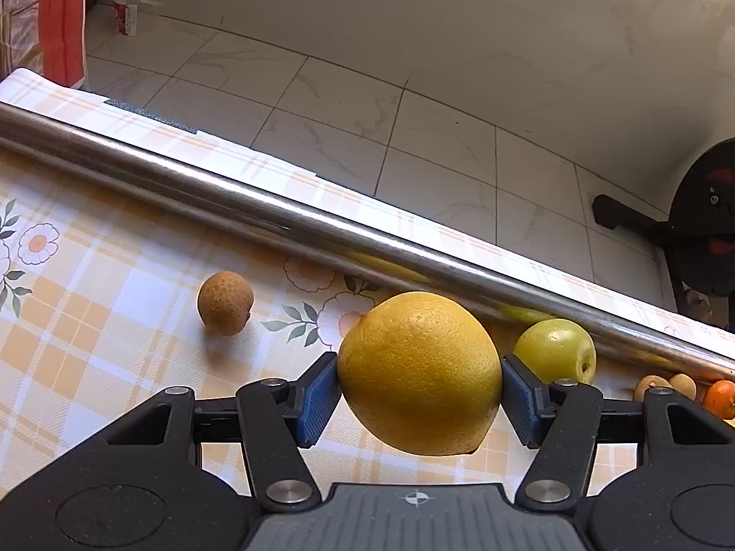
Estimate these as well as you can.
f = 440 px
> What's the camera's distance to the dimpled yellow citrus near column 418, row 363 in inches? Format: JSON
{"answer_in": 4.8}
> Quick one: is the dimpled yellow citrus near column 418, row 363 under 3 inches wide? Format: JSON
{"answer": true}
